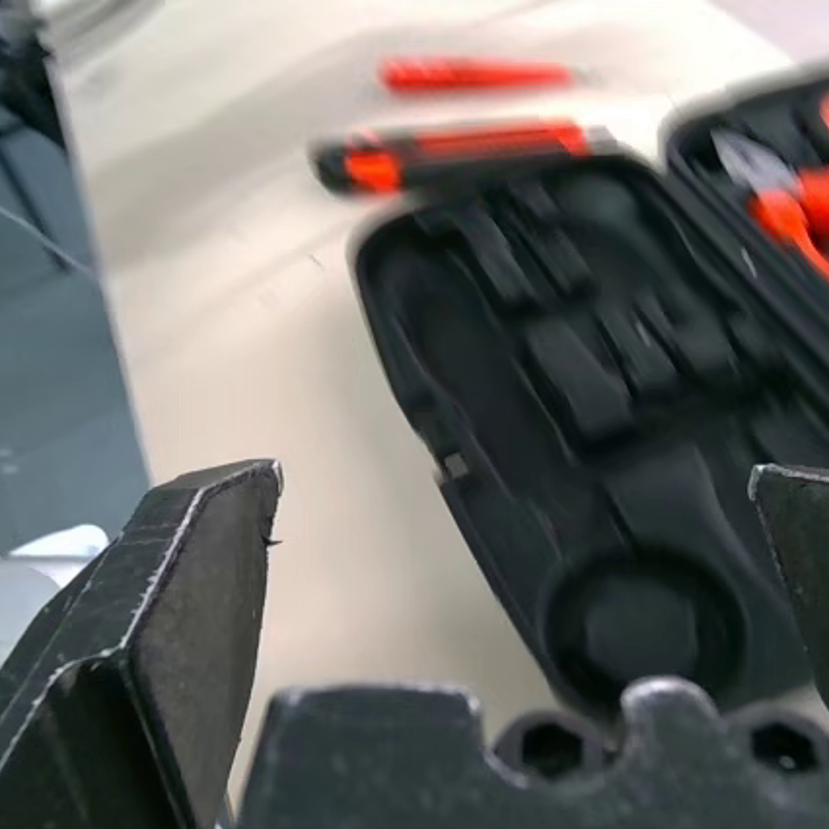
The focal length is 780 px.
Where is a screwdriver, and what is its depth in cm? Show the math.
Position in the image: (401, 160)
Edges: (314, 166), (594, 148)
Apparent size = sqrt((594 - 314)^2 + (166 - 148)^2) = 281 px
Actual size ≈ 14.1 cm
Depth = focal length * actual size / apparent size = 780 * 14.1 / 281 = 39.1 cm
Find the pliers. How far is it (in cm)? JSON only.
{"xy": [798, 205], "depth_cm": 31.6}
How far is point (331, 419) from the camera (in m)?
0.31
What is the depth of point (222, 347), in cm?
34.6
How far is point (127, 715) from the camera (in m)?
0.06
